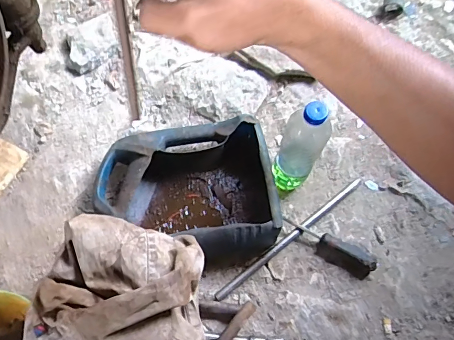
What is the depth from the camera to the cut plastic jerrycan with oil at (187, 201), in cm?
69.0
